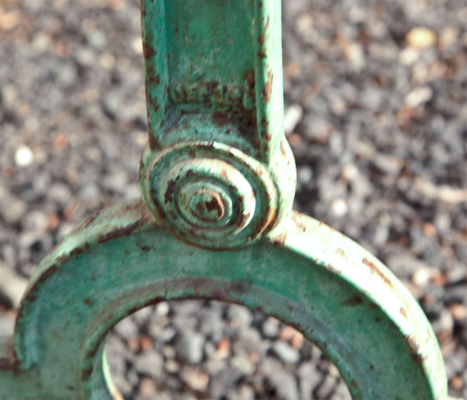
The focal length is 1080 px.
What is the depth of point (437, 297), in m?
0.44
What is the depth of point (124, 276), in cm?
30.3
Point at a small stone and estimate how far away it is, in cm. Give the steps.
Position in the image: (191, 347)
Opposite edges: (190, 330), (192, 363)
Apparent size = √((192 - 190)² + (363 - 330)²) = 33 px
True size ≈ 1.3 cm
Depth = focal length × true size / apparent size = 1080 × 1.3 / 33 = 42.5 cm
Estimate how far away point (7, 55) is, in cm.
55.2
